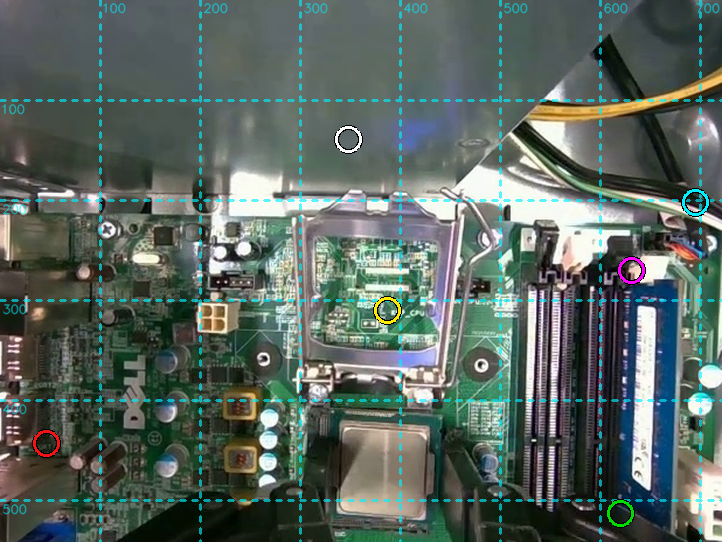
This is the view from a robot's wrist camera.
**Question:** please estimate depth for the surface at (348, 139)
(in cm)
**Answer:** The surface at (348, 139) sits 9.2 cm from the camera.

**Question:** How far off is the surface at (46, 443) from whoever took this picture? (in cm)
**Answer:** The photo places the surface at (46, 443) at a depth of 16.3 cm.

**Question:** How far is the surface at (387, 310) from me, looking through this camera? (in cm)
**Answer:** The camera sees the surface at (387, 310) at a depth of 16.0 cm.

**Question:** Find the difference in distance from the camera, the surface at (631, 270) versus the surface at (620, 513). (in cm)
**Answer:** Along the depth axis, the surface at (631, 270) lies beyond the surface at (620, 513) by 4.0 cm.

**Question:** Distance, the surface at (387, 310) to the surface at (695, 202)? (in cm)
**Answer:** The vector from the surface at (387, 310) to the surface at (695, 202) has a length of 10.6 cm.

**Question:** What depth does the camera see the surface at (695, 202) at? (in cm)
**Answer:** The estimated depth of the surface at (695, 202) from the camera is 14.8 cm.

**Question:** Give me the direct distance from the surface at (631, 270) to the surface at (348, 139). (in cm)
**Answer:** The actual distance between the surface at (631, 270) and the surface at (348, 139) is close to 10.3 cm.

